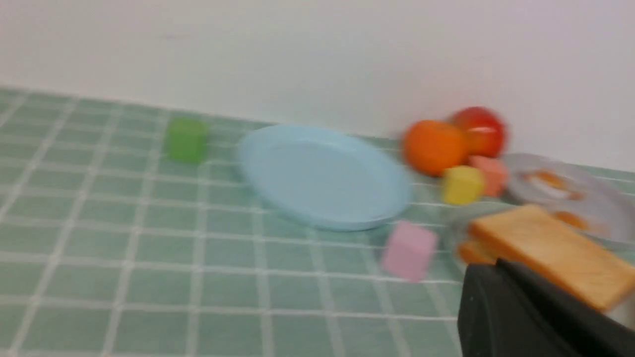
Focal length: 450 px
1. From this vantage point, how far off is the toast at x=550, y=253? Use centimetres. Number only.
37.0
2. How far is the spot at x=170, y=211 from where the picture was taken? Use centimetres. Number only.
37.5
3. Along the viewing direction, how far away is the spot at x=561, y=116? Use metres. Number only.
0.639
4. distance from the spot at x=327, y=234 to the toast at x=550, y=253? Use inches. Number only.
7.3
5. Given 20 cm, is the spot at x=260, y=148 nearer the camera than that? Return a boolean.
False
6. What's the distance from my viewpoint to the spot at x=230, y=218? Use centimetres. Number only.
38.5
